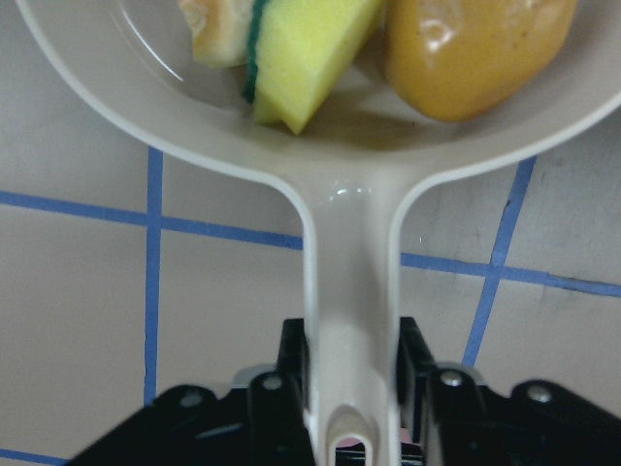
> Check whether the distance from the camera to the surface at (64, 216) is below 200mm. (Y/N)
N.
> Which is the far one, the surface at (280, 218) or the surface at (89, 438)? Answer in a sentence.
Of the surface at (280, 218) and the surface at (89, 438), the more distant from the viewpoint is the surface at (89, 438).
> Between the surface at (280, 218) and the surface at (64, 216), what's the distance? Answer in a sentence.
The vector from the surface at (280, 218) to the surface at (64, 216) has a length of 149mm.
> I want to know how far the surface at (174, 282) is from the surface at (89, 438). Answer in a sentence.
The surface at (89, 438) lies at a distance from the surface at (174, 282) of about 168mm.
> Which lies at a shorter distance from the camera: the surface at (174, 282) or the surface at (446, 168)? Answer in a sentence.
Of the surface at (446, 168) and the surface at (174, 282), the one nearer the lens is the surface at (446, 168).
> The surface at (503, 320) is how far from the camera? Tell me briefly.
Measured from the camera, the surface at (503, 320) is 327mm away.
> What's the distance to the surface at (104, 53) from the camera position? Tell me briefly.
The scene depth at the surface at (104, 53) is 167mm.
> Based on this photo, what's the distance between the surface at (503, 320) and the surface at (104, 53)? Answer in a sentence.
The straight-line distance between the surface at (503, 320) and the surface at (104, 53) is 295mm.
